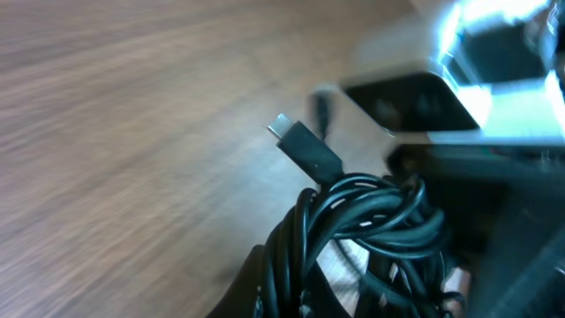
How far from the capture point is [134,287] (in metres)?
0.20

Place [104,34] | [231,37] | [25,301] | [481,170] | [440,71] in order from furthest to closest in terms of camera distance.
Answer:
[231,37] > [104,34] > [25,301] > [481,170] > [440,71]

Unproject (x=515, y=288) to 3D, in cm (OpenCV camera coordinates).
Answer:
(7.0, 3.9, 8.6)

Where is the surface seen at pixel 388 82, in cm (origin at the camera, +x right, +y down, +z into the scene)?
(3.8, -2.8, 10.2)

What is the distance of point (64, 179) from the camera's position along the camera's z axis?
195 mm

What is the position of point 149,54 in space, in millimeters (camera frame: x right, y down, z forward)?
(-123, -97, 263)

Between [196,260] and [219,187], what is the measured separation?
0.208ft

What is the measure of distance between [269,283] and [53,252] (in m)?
0.18

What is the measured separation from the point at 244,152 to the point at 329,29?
0.28m

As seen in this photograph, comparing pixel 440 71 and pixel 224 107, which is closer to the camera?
pixel 440 71

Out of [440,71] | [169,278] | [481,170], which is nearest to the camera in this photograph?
[440,71]

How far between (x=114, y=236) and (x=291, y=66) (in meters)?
0.27

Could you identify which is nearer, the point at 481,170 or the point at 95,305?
the point at 481,170

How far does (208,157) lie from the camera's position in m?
0.26

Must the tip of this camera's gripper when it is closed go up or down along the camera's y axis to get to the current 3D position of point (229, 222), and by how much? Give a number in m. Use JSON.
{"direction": "down", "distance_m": 0.021}

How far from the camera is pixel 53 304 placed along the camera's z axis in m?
0.17

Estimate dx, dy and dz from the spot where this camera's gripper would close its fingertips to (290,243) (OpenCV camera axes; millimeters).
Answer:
(3, -8, -9)

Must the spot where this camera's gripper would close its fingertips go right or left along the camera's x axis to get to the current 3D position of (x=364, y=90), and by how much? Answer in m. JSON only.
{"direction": "right", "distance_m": 0.033}

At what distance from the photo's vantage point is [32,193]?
18.3cm

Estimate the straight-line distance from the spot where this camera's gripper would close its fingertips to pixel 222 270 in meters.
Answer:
0.16

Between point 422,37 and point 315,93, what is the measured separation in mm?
286

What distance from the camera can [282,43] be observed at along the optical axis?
372 mm

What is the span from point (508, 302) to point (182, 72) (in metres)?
0.28

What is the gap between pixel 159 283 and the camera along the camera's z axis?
0.671ft

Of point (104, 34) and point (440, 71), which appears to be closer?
point (440, 71)

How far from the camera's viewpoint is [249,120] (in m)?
0.30

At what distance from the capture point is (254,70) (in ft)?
1.08
